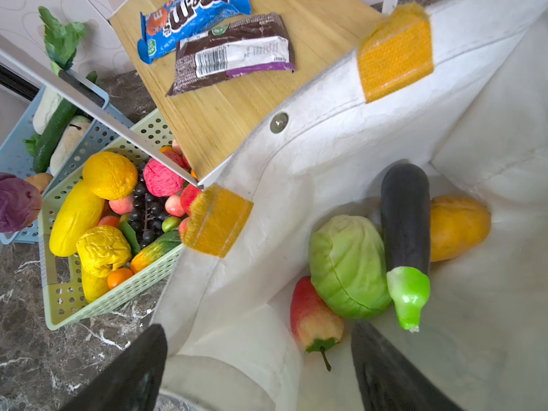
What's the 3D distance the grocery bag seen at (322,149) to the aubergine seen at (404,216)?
about 104 millimetres
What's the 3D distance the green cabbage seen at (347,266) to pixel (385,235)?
about 45 millimetres
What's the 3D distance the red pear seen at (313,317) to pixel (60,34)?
about 624 millimetres
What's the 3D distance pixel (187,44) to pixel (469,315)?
about 339 millimetres
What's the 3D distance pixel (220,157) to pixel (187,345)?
about 133 millimetres
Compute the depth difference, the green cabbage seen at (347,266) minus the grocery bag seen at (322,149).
about 41 millimetres
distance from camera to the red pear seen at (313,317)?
about 248 millimetres
